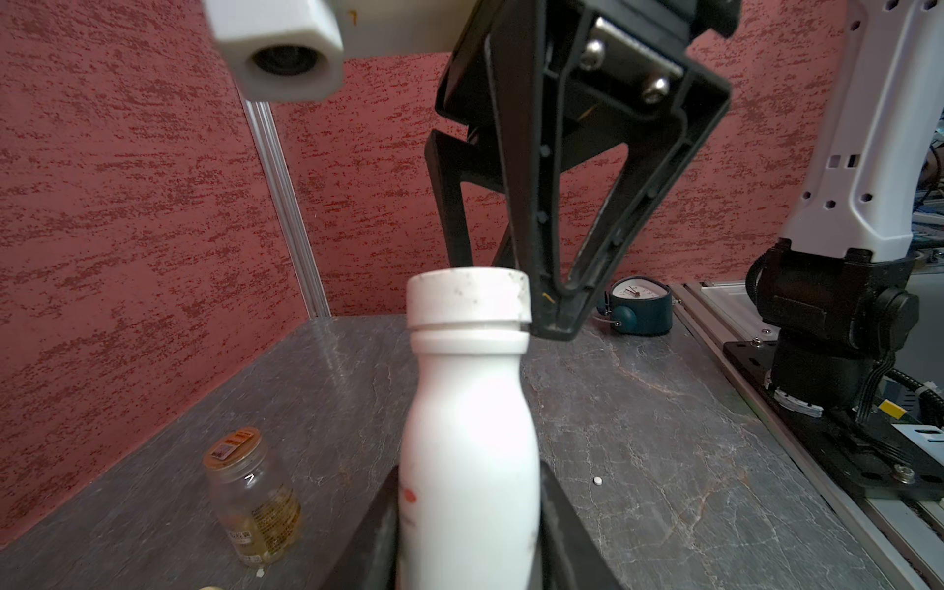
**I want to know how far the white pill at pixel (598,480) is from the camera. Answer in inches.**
11.4 inches

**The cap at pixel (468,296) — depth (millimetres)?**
73 millimetres

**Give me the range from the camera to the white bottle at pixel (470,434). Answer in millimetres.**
69 millimetres

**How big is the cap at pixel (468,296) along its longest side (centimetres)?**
3.0 centimetres

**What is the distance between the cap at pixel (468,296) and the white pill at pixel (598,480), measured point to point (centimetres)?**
28.8 centimetres

